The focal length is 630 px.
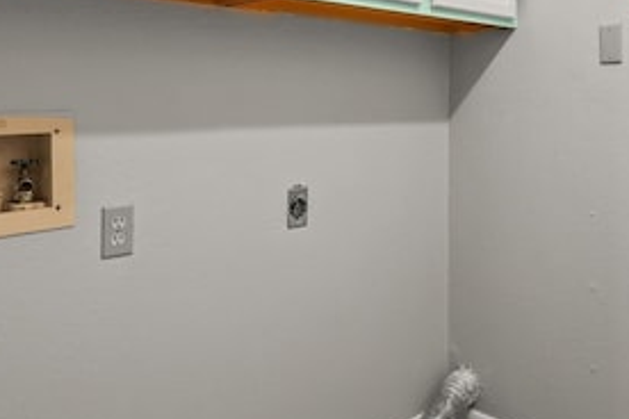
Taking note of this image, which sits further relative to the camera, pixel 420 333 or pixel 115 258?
pixel 420 333

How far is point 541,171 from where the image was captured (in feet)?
6.68

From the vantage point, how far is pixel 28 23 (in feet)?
4.76

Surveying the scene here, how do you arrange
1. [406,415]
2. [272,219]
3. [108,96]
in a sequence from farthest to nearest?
[406,415]
[272,219]
[108,96]

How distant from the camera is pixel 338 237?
2.07 meters

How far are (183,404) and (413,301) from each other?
0.87m

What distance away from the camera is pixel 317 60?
1932 mm

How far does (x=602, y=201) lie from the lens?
6.18 feet

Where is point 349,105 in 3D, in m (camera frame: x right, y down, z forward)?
(0.12, -0.34, 2.03)

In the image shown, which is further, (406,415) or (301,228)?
(406,415)

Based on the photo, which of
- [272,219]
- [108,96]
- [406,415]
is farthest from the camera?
[406,415]

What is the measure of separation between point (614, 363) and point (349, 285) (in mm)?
870

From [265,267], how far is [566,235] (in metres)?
0.97

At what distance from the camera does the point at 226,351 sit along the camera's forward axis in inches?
73.9

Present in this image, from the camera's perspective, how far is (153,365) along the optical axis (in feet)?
5.75

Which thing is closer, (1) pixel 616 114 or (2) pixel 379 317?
(1) pixel 616 114

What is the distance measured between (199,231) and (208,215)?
0.05 meters

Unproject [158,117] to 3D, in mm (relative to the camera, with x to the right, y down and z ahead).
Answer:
(-382, -245, 1662)

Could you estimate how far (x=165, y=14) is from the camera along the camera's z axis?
1.62 meters

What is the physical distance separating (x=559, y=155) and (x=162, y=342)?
1295 mm

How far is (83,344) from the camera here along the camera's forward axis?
1644 millimetres

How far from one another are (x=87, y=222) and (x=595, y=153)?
4.76ft

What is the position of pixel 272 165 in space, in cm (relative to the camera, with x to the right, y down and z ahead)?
(-11, -14, 189)
